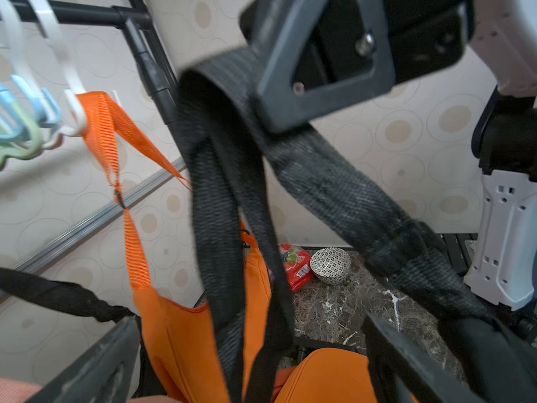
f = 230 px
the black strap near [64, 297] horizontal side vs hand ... left
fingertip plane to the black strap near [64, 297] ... 12.2 centimetres
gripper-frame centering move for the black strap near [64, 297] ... left by 21.4 centimetres, down by 12.1 centimetres
